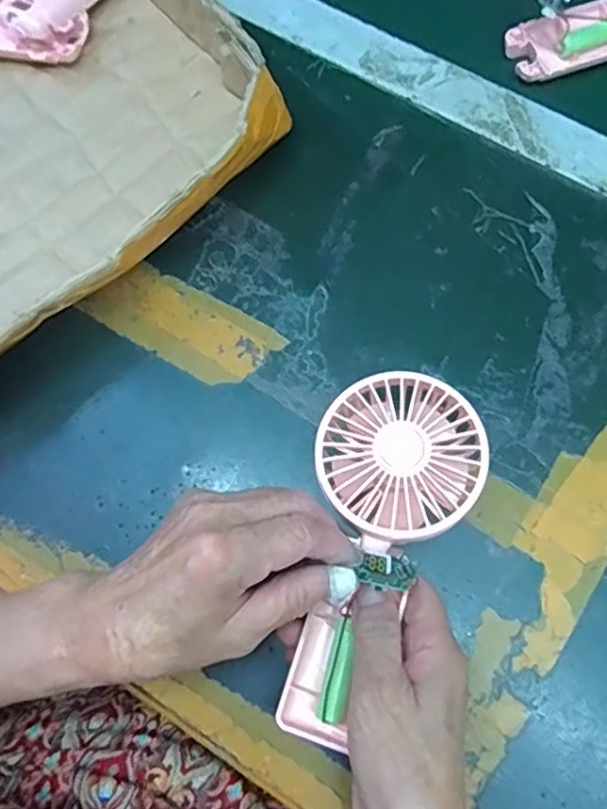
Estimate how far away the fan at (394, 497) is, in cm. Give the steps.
Edge pixels: (448, 385), (278, 725)
Actual size ~ 18.8 cm
Size in the image = sqrt((448 - 278)**2 + (725 - 385)**2) = 380 px
Focal length ~ 620 px
Depth = focal length * actual size / size in the image = 620 * 18.8 / 380 = 30.7 cm
